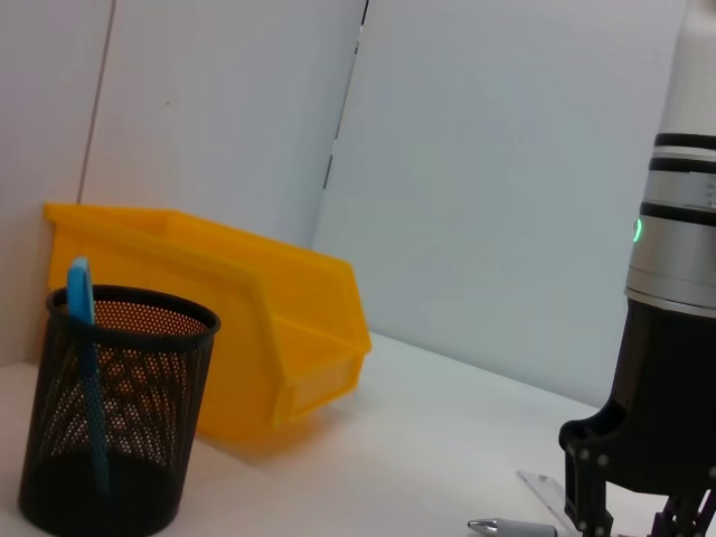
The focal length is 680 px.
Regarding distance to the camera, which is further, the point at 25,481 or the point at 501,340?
the point at 501,340

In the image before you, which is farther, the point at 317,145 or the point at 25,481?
the point at 317,145

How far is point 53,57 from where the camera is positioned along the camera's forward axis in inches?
17.90

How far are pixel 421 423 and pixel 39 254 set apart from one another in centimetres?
32.5

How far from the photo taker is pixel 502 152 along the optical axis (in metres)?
0.79

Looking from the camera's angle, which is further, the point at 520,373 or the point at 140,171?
the point at 520,373

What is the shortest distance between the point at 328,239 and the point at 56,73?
46.9 cm

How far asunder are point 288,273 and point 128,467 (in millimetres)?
255

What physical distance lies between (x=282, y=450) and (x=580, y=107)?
1.700 ft

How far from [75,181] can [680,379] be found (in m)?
0.42

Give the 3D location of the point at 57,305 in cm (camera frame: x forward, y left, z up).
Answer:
(32.4, 13.8, -1.7)

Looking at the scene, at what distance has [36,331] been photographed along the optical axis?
0.51 metres

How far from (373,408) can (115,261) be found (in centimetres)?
24.7

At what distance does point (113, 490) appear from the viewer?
0.32 m

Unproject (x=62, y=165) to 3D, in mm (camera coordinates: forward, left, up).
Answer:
(487, 204, 75)

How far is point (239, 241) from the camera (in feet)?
1.87

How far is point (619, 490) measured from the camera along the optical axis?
0.53 meters

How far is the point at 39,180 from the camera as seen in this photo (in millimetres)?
473

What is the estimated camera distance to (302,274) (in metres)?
0.55

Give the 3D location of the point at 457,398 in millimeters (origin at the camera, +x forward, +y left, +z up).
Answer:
(666, -104, -125)

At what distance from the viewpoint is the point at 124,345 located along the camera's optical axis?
29.9 cm

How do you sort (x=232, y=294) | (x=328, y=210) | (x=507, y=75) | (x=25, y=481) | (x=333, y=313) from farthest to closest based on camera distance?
(x=328, y=210), (x=507, y=75), (x=333, y=313), (x=232, y=294), (x=25, y=481)

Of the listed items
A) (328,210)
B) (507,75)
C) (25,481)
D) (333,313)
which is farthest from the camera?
(328,210)
